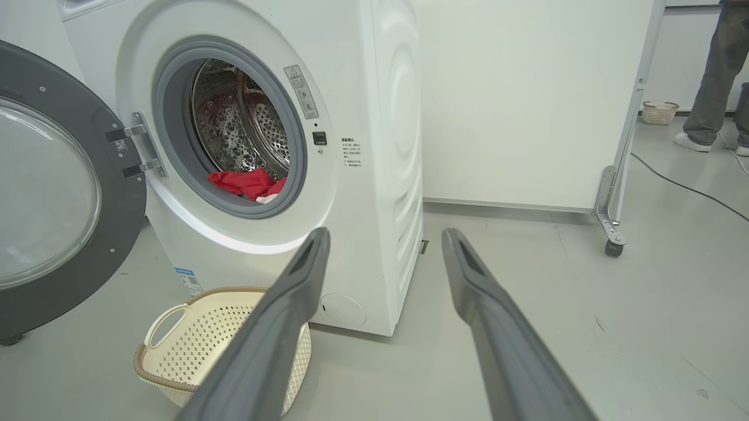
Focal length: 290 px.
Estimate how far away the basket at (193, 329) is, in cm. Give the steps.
Real size: about 22.7 cm
Edges: (154, 385), (223, 287)
Apparent size = sqrt((223 - 154)^2 + (385 - 287)^2) = 120 px
Depth = focal length * real size / apparent size = 290 * 22.7 / 120 = 54.9 cm
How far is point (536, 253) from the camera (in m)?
0.906
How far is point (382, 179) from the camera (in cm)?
49.3
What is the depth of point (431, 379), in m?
0.570
